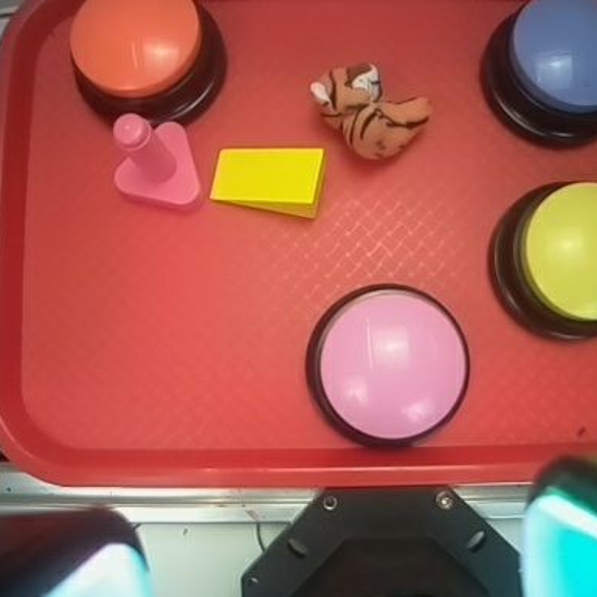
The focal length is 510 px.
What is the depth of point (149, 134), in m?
0.239
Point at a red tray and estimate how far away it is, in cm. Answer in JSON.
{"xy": [154, 365], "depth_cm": 28.4}
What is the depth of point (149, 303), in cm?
28.5
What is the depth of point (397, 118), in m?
0.264
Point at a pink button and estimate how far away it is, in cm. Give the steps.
Pixel: (388, 365)
Edge pixels: (352, 293), (424, 437)
Size in pixels = √((424 − 352)² + (437 − 293)²) = 161 px
True size ≈ 8.1 cm
Distance = focal length × true size / size in pixels = 510 × 8.1 / 161 = 25.7 cm
